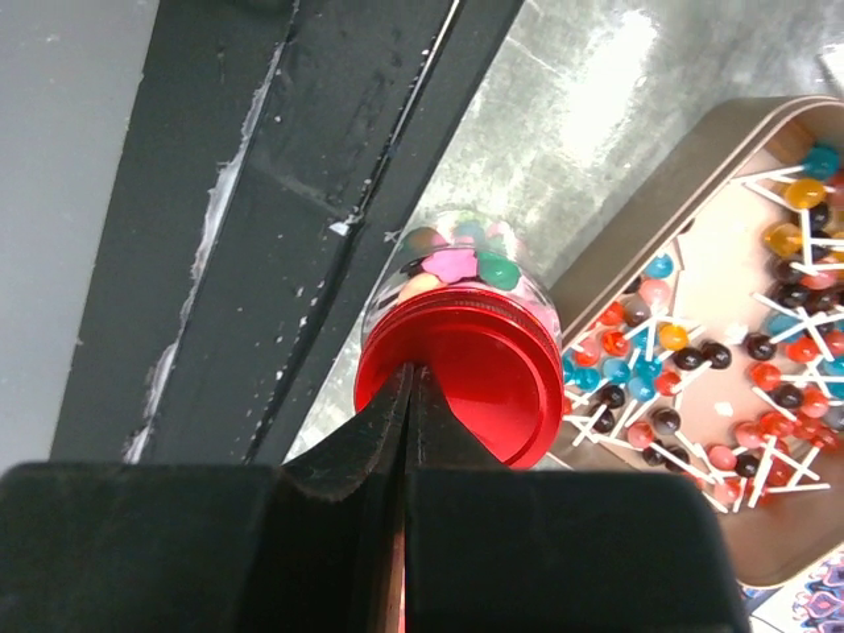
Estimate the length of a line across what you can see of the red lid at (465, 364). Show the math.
Real size ≈ 6.0 cm
Endpoints: (372, 331), (562, 400)
Size in pixels = √((562 - 372)² + (400 - 331)²) = 202 px
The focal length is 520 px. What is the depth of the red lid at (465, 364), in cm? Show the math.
Distance = focal length × real size / size in pixels = 520 × 6.0 / 202 = 15.4 cm
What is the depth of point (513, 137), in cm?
24.9
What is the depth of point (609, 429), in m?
0.291
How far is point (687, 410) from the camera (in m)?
0.298
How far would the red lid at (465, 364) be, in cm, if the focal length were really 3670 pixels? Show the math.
Distance = focal length × real size / size in pixels = 3670 × 6.0 / 202 = 109.0 cm
